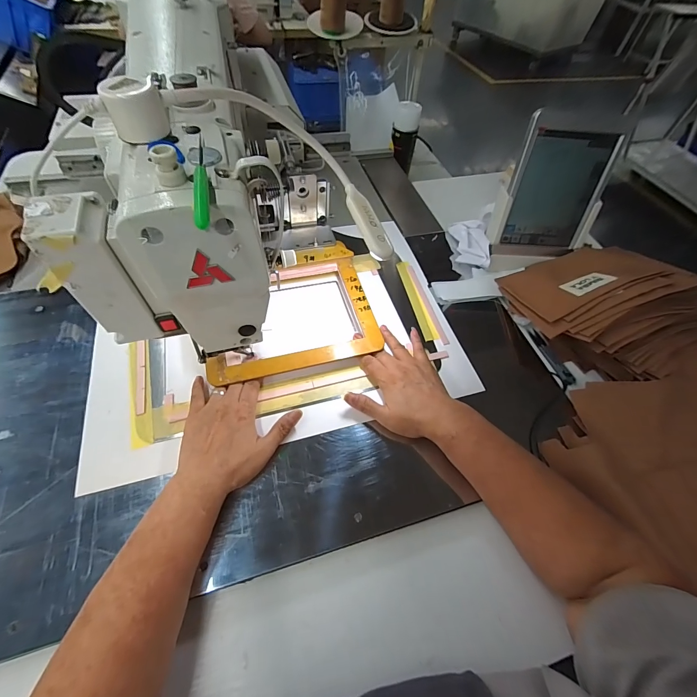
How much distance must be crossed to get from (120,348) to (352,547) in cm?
39.3

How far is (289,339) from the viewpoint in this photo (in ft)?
1.624

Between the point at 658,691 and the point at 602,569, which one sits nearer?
the point at 658,691

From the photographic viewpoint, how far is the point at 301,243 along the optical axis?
54.5 cm

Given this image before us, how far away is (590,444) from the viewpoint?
429 mm

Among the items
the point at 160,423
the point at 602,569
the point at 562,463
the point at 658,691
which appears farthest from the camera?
the point at 562,463

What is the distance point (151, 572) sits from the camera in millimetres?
271

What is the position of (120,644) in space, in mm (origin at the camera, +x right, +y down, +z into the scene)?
(-166, 215, 241)

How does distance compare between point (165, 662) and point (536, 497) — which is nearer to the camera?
point (165, 662)

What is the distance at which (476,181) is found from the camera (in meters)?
0.713

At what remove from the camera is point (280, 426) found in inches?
15.34

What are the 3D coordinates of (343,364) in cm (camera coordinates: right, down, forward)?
(-0.7, 2.3, 46.6)

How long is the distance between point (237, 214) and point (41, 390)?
1.245ft

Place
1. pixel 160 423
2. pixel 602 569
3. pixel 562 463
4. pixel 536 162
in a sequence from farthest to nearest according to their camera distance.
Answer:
pixel 536 162, pixel 562 463, pixel 160 423, pixel 602 569

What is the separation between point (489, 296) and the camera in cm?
57.1

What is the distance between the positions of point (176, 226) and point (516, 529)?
0.410 meters

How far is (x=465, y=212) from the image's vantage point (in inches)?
29.22

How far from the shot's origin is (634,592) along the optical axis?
0.254m

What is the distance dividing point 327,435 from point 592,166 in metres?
0.563

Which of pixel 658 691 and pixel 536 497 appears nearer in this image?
pixel 658 691

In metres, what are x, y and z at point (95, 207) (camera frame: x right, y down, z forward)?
(-0.185, -0.103, 0.242)

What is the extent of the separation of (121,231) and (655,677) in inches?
17.47

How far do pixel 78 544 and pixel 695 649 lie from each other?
0.497m
